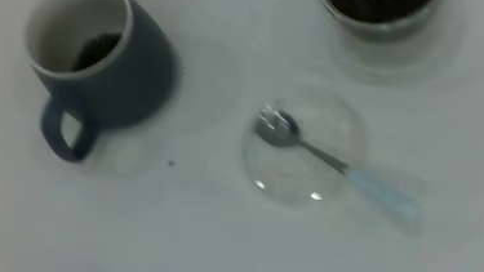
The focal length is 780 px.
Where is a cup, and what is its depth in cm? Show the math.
Position in the image: (116, 89)
Endpoints: (46, 88), (153, 20)
Span in the image = √((153 − 46)² + (88 − 20)²) = 127 px
Physical span ≈ 8.6 cm
Distance = focal length × physical span / span in the image = 780 × 8.6 / 127 = 52.8 cm
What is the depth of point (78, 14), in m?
0.55
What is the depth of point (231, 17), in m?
0.60
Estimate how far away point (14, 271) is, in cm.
56.4
